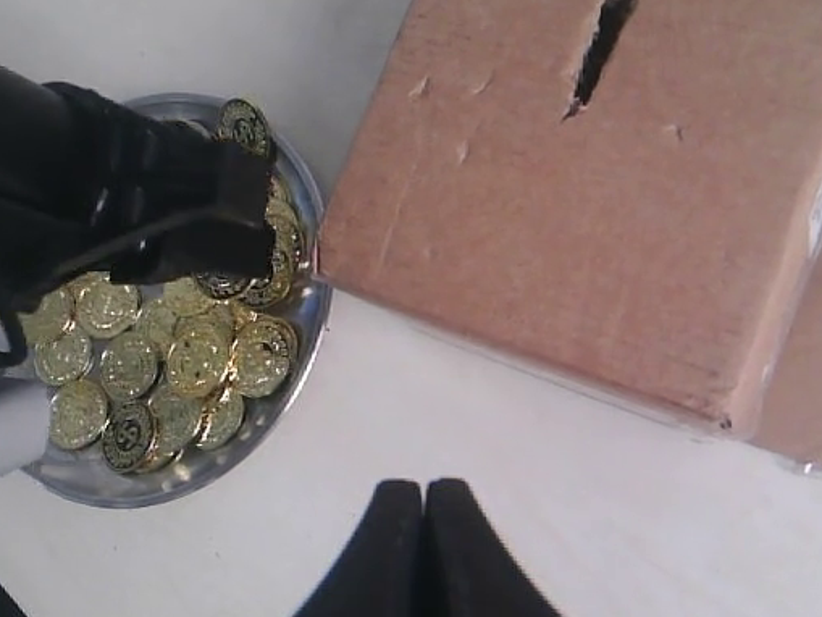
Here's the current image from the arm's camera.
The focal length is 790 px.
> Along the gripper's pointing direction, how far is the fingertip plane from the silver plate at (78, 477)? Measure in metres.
Counting only the direction the gripper points, the silver plate at (78, 477) is ahead of the jaw tips by 0.240 m.
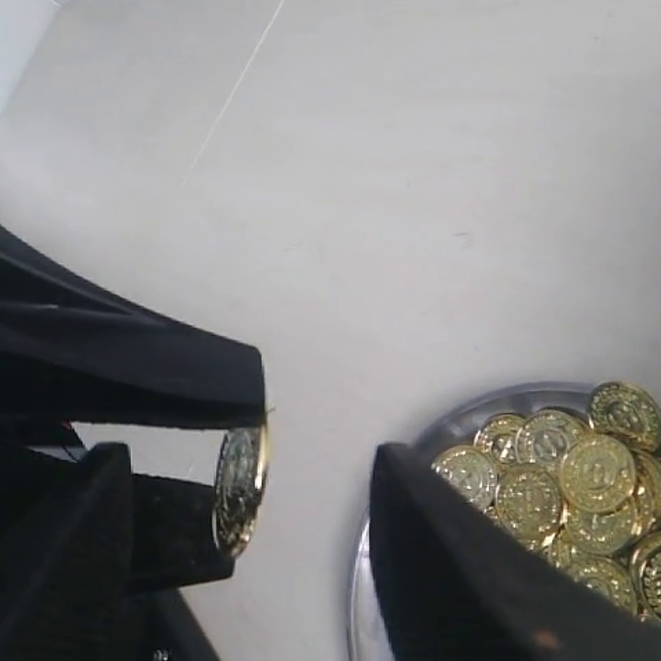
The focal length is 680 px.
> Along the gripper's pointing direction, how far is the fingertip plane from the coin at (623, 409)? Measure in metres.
Counting only the direction the gripper points, the coin at (623, 409) is ahead of the jaw tips by 0.167 m.
